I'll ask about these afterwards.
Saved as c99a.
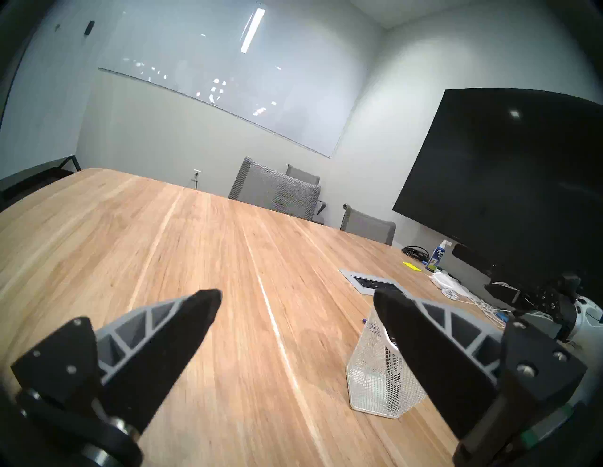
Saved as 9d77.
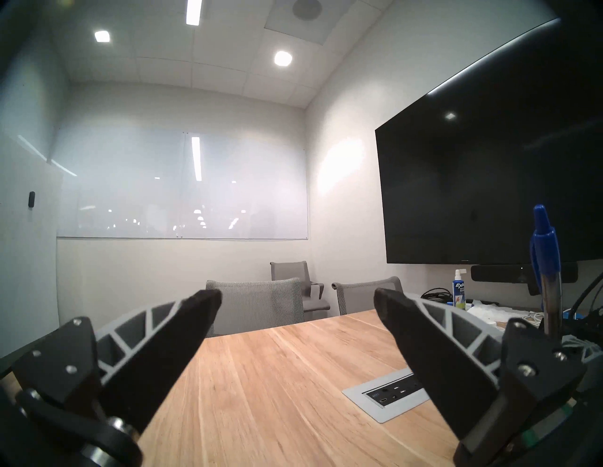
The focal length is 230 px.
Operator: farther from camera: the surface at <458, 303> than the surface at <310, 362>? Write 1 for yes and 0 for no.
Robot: 1
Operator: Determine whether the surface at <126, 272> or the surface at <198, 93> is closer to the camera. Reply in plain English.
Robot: Pretty sure it's the surface at <126, 272>.
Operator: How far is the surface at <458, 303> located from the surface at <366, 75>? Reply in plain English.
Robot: About 189.7 cm apart.
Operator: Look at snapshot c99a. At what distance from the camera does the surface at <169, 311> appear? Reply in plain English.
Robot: Its depth is about 7.8 cm.
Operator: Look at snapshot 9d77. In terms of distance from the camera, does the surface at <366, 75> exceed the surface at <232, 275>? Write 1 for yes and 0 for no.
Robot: 0
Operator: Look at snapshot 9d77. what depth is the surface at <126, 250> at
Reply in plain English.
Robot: About 208.7 cm.
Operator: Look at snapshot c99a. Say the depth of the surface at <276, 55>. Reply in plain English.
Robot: Approximately 222.3 cm.
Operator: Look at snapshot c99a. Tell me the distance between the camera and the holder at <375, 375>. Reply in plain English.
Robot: The holder at <375, 375> sits about 24.8 cm away.
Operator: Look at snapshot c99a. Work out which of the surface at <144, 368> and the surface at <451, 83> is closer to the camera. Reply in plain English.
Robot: The surface at <144, 368> is closer.
